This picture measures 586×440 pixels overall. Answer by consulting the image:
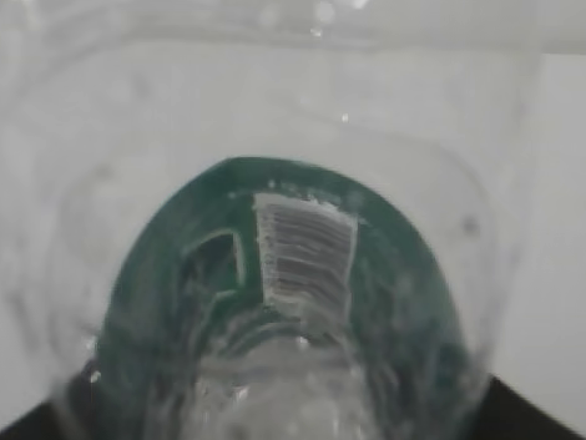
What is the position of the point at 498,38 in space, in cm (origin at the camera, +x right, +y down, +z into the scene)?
(13.0, -11.6, 38.7)

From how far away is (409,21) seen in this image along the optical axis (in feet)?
1.303

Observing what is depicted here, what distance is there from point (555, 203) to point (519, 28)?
0.575 feet

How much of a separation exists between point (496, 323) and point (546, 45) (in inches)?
9.29

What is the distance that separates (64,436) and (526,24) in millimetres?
374

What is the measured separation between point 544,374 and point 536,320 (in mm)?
21

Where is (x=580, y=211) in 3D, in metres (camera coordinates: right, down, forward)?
(0.113, -0.004, 0.244)

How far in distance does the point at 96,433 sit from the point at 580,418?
0.490 feet

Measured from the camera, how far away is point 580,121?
0.965 feet

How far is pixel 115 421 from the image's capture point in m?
0.075

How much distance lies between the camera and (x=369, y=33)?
40.3 cm

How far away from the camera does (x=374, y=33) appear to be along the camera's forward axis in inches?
15.85

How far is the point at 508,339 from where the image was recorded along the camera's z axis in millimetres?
198

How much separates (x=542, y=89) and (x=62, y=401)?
0.994 feet

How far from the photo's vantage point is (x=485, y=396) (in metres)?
0.081

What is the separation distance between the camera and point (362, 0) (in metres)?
0.390

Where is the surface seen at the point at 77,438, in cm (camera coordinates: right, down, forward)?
(-2.4, 2.5, 7.1)

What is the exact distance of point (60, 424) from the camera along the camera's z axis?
2.91 inches
